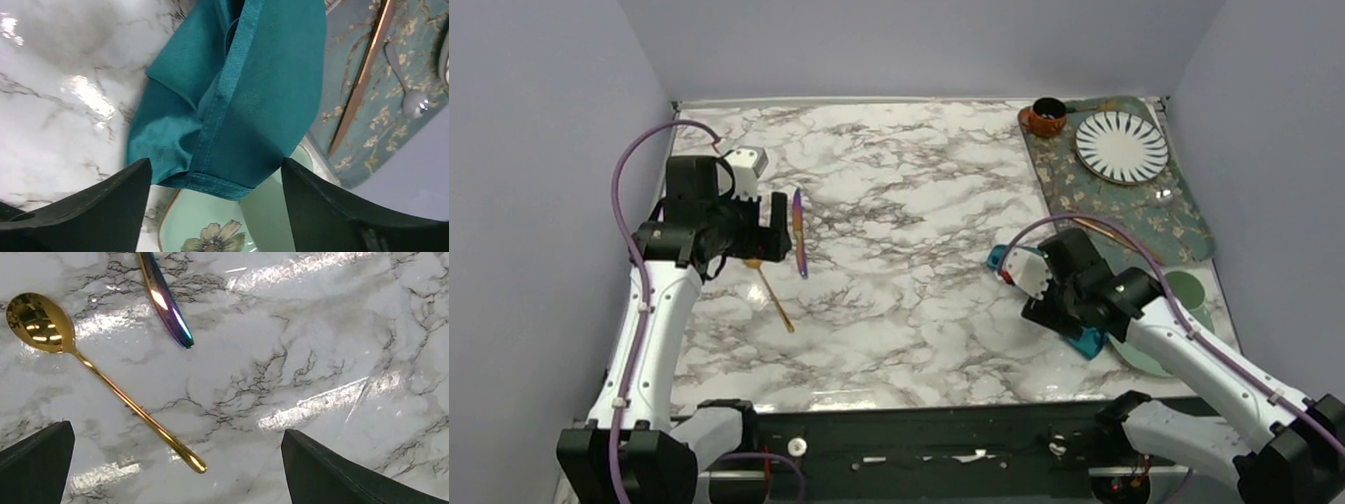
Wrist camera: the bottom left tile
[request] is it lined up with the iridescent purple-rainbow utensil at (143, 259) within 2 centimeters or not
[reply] no
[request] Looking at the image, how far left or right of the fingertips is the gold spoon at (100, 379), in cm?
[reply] Approximately 6.9 centimeters left.
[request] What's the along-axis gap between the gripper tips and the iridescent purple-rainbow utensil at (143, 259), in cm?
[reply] Approximately 20.1 centimeters.
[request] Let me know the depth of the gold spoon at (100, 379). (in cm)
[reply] The gold spoon at (100, 379) sits about 32.3 centimeters away.
